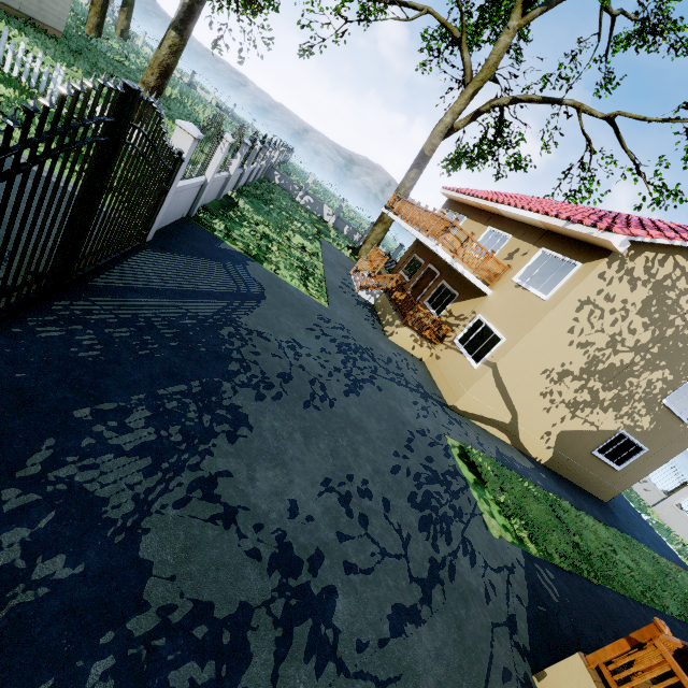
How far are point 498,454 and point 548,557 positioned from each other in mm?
3549

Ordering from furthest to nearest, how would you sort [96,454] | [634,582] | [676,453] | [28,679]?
[676,453]
[634,582]
[96,454]
[28,679]

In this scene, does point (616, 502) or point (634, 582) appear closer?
point (634, 582)

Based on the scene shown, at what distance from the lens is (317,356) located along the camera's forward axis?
8430 mm

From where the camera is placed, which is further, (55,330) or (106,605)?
(55,330)

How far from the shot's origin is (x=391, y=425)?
8.07 meters

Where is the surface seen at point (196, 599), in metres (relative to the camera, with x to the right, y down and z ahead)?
(-1.32, 2.28, 3.07)

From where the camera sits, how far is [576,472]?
14.0m

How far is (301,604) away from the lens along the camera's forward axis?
3.61 metres

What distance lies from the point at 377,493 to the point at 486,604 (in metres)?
2.30

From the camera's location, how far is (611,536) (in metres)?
11.7

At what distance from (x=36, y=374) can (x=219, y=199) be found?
37.3 feet

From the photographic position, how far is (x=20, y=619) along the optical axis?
236 cm

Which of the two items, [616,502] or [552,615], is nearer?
[552,615]

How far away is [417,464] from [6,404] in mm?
6633

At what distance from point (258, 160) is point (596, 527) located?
854 inches

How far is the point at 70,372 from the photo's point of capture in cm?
400

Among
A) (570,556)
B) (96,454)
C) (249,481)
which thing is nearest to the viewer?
(96,454)

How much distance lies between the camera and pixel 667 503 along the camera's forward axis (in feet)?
66.0

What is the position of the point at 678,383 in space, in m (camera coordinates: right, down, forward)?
(11.83, 1.39, 12.15)

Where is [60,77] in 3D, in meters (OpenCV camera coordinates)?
(-7.78, -7.31, 9.45)

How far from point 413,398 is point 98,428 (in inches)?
321

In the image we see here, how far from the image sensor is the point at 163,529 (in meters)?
3.35
